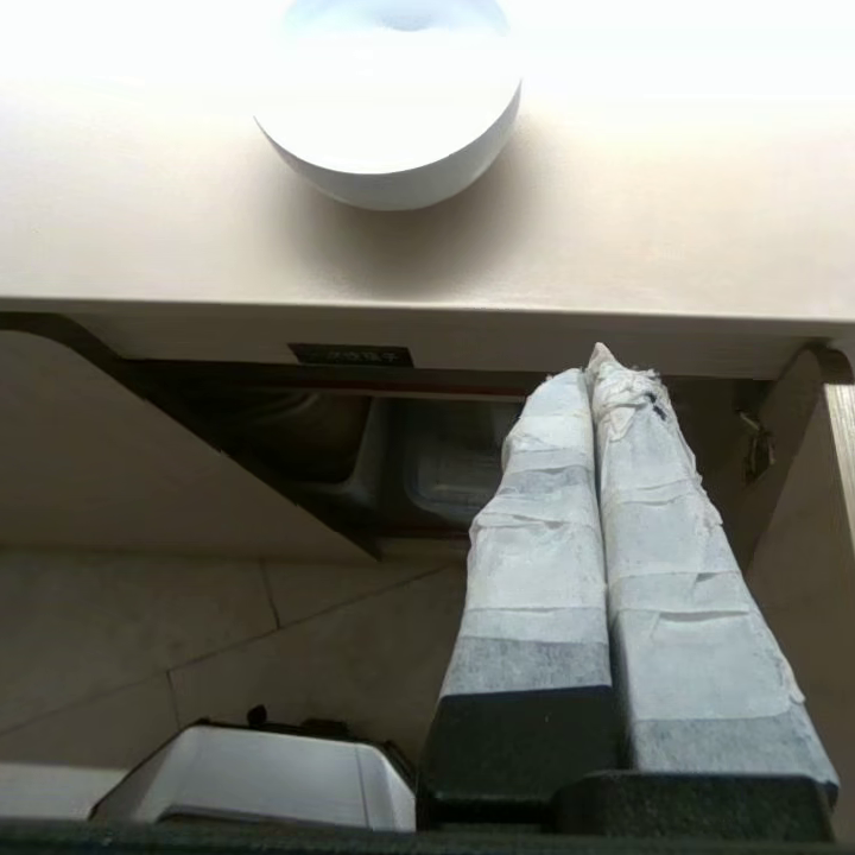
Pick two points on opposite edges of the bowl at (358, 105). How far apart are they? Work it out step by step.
True size ≈ 10.4 cm
Edges: (264, 105), (518, 105)
Size in pixels = 518 − 264 = 254 px
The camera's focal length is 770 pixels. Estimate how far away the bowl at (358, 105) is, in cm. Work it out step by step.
Distance from the camera = focal length × true size / size in pixels = 770 × 10.4 / 254 = 31.5 cm
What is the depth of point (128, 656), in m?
1.18
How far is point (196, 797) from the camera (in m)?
0.89
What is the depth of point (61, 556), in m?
1.22
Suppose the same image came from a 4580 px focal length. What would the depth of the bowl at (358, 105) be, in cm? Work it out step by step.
Distance from the camera = focal length × true size / size in pixels = 4580 × 10.4 / 254 = 187.5 cm
